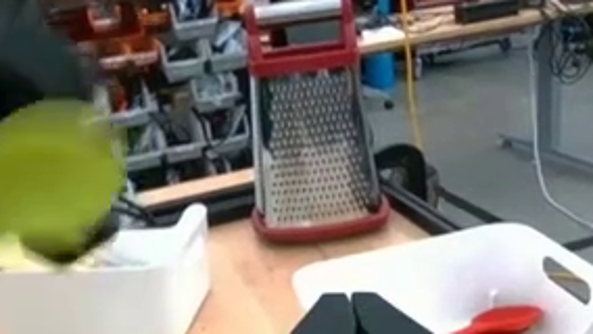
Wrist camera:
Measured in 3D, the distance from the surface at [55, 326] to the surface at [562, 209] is 8.0 ft.
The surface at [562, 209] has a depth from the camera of 8.8 ft.
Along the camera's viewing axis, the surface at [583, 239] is 8.0 ft out.
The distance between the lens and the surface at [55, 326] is 1.9 ft.
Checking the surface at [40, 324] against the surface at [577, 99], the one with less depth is the surface at [40, 324].
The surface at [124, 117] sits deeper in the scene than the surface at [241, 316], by 5.7 ft.
